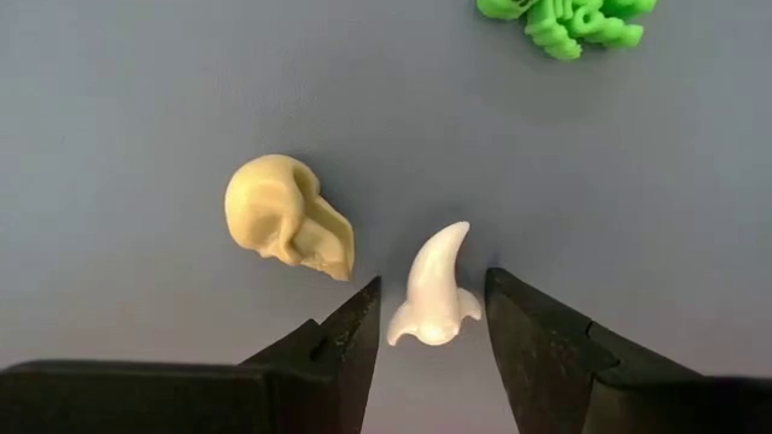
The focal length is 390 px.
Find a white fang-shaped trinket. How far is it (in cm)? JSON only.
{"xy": [436, 289], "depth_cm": 9.6}
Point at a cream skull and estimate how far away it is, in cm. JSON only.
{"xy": [290, 217], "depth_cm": 8.1}
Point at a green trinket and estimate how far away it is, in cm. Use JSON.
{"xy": [567, 24], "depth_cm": 7.8}
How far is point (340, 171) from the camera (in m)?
0.096
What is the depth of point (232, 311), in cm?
10.9
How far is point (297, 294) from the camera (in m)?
0.108
